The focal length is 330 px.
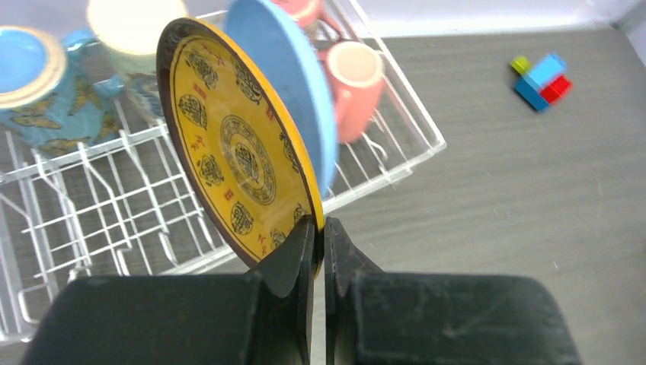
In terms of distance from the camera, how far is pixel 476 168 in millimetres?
492

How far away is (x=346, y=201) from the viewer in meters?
0.380

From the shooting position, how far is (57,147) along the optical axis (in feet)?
1.065

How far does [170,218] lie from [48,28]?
0.318 m

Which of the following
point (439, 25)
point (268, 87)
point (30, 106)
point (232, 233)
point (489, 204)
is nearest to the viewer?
point (268, 87)

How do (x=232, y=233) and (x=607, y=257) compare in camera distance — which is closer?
(x=232, y=233)

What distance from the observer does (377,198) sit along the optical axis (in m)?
0.450

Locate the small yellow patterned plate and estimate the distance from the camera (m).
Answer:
(228, 144), 0.209 m

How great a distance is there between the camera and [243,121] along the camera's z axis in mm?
181

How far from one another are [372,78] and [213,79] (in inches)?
7.71

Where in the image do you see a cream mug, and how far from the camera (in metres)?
(126, 26), 0.265 metres

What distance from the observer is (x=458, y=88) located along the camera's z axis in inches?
21.24

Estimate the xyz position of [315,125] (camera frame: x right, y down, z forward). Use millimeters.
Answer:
(-5, -40, 228)

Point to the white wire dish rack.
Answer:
[114,220]

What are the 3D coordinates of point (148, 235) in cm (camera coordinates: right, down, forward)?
(-20.3, 6.1, 38.1)

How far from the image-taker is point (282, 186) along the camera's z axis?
0.177m

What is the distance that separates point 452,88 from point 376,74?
10.20 inches

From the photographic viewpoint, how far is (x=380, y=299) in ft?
0.114

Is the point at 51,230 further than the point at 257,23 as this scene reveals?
Yes

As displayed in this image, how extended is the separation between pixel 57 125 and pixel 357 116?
29.3 centimetres

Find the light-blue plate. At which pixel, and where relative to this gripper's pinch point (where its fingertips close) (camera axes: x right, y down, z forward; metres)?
(286, 68), offset (-0.023, -0.099, 0.083)

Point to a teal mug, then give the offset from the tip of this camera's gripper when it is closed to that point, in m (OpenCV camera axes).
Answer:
[34, 84], offset (-0.234, -0.100, 0.118)
